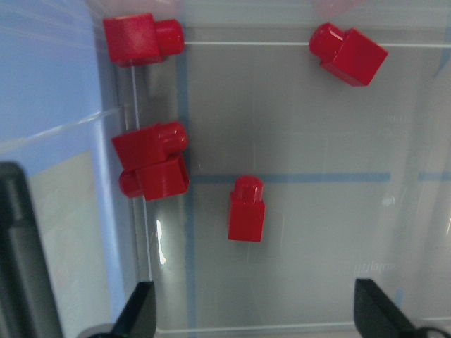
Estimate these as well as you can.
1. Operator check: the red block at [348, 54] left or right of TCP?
Right
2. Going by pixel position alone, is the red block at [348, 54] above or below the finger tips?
Above
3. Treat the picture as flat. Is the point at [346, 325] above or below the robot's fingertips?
Below
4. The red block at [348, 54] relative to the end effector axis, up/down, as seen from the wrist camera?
13.8 cm up
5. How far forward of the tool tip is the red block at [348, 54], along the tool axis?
Roughly 12.1 cm
